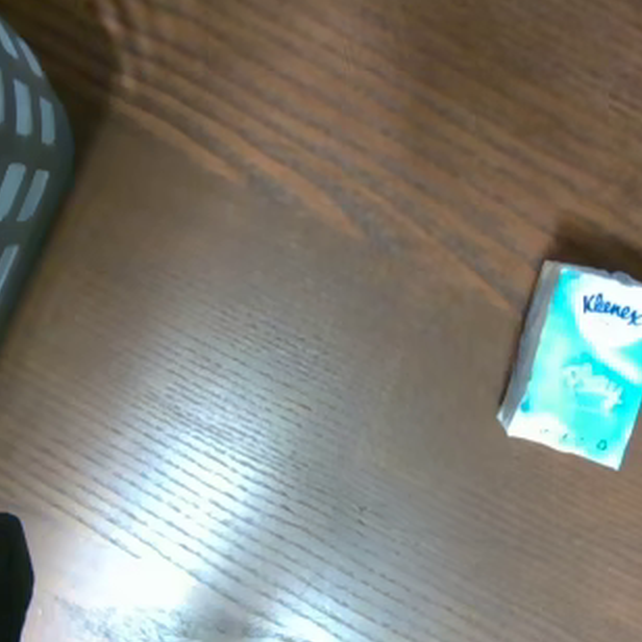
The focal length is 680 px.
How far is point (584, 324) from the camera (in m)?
0.272
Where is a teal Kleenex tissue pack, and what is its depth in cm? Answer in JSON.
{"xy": [599, 315], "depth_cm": 27.2}
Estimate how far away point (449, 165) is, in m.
0.298
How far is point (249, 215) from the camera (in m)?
0.303
